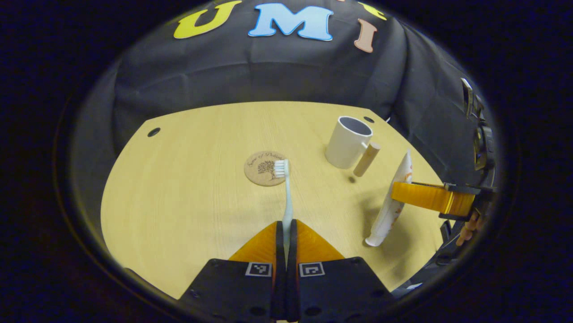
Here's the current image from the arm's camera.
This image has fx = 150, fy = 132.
| greater camera distance (the tube located at [394, 202], the spot at [251, 190]) | the spot at [251, 190] |
| depth at the printed tree located at [265, 168] | 30.6 centimeters |
| farther from camera (the spot at [280, 132] vs the light wooden peg handle located at [367, 159]) | the spot at [280, 132] |
| farther one between the spot at [269, 187] and the spot at [335, 76] | the spot at [335, 76] |
| the spot at [331, 72] camera range | 56.3 centimeters |
